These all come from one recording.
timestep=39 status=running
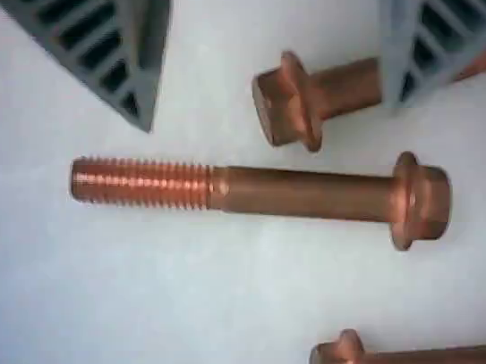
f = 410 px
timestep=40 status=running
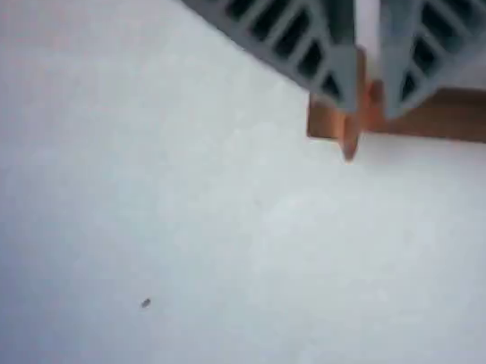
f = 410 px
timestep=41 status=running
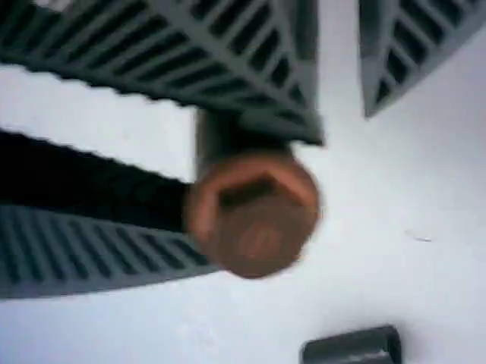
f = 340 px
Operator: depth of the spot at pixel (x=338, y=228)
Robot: Around 28.3 cm.
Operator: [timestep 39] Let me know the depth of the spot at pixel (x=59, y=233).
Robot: Around 24.8 cm.
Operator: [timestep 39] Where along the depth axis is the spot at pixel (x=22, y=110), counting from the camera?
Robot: Around 25.3 cm.
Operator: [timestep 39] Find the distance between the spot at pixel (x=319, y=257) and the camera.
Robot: Around 24.3 cm.
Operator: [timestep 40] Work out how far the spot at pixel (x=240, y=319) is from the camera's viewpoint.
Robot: Around 22.8 cm.
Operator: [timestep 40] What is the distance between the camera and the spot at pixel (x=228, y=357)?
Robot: Around 22.8 cm.
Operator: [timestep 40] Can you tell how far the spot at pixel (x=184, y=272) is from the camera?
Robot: Around 22.8 cm.
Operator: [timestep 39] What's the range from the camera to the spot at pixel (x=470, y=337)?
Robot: Around 23.6 cm.
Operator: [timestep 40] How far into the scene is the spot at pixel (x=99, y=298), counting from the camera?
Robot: Around 22.9 cm.
